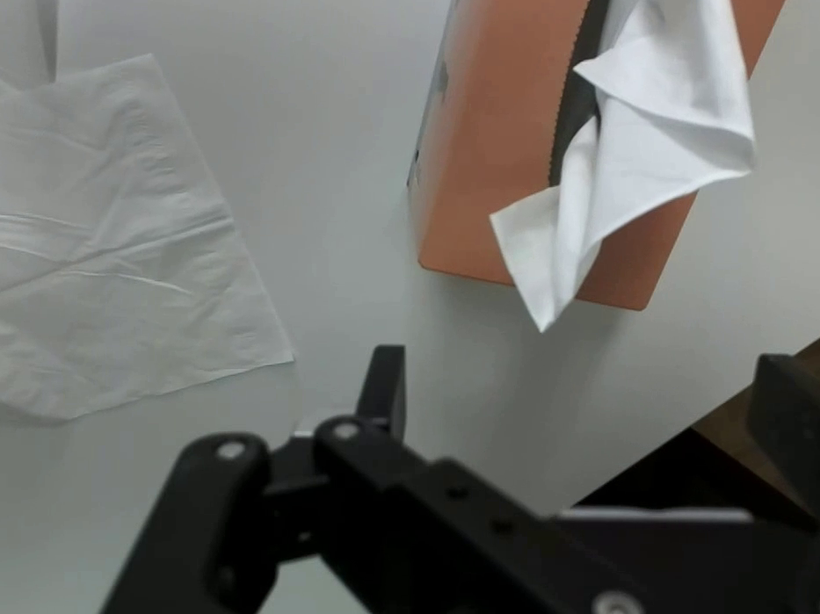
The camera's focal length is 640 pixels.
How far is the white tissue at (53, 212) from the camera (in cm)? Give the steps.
Physical size: about 21.0 cm
Endpoints: (22, 94), (105, 408)
Size in the image = sqrt((105 - 22)^2 + (408 - 94)^2) = 325 px
Depth = focal length * physical size / size in the image = 640 * 21.0 / 325 = 41.4 cm
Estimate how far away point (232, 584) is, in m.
0.09
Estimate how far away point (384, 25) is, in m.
0.36
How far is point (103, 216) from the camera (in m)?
0.39
